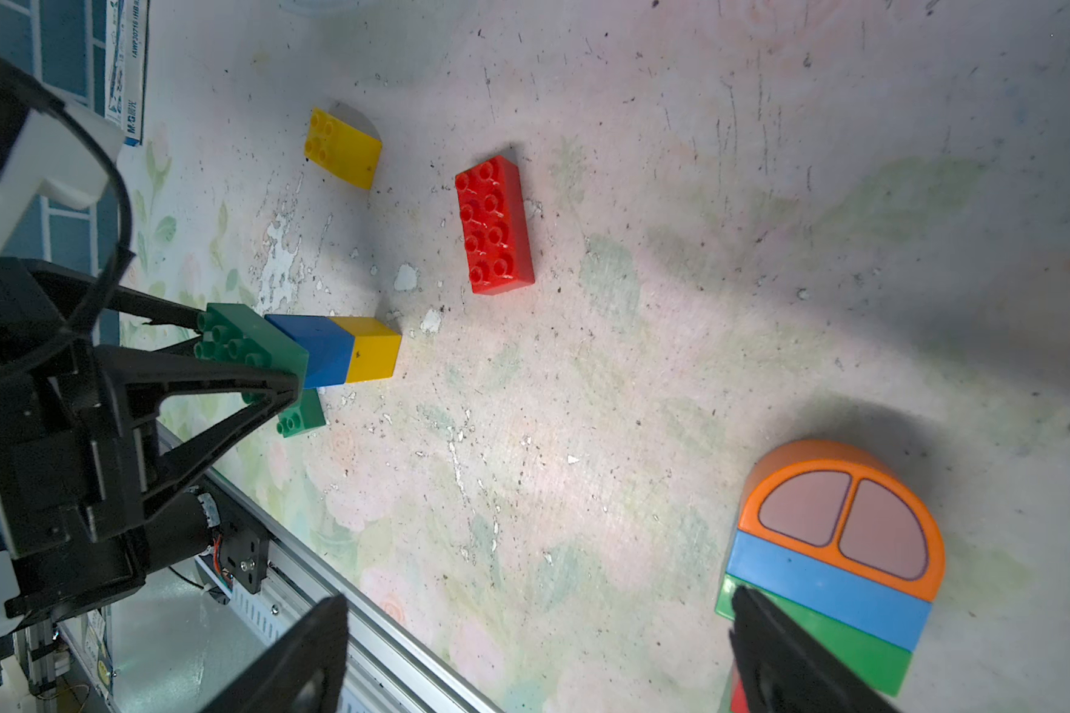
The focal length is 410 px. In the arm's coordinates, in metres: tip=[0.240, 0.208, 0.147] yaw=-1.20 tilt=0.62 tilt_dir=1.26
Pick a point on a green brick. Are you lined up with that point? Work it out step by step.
Green brick: pixel (304, 418)
Going straight down, the gripper lands at: (658, 458)
Error right in the picture ≈ -0.276 m
Error up in the picture ≈ -0.002 m
Picture right, in the arm's axes = (cos(yaw), sin(yaw)) = (cos(-1.20), sin(-1.20)) = (0.362, -0.932)
Picture up, in the arm's axes = (-sin(yaw), cos(yaw)) = (0.932, 0.362)
Move = error right × picture right + error up × picture up = -0.276 × (0.362, -0.932) + (-0.002) × (0.932, 0.362) = (-0.102, 0.257) m
Target = tip + move = (0.240, 0.208) + (-0.102, 0.257) = (0.138, 0.465) m
Length of the move = √((-0.102)² + 0.257²) = 0.277 m
Lined up (within 0.02 m)? 0.277 ≥ 0.02, so no
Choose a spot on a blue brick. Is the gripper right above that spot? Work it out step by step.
Blue brick: pixel (316, 331)
Going straight down, the gripper lands at: (658, 458)
Error right in the picture ≈ -0.188 m
Error up in the picture ≈ 0.061 m
Picture right, in the arm's axes = (cos(yaw), sin(yaw)) = (cos(-1.20), sin(-1.20)) = (0.362, -0.932)
Picture up, in the arm's axes = (-sin(yaw), cos(yaw)) = (0.932, 0.362)
Move = error right × picture right + error up × picture up = -0.188 × (0.362, -0.932) + 0.061 × (0.932, 0.362) = (-0.011, 0.197) m
Target = tip + move = (0.240, 0.208) + (-0.011, 0.197) = (0.229, 0.405) m
Length of the move = √((-0.011)² + 0.197²) = 0.197 m
Lined up (within 0.02 m)? 0.197 ≥ 0.02, so no
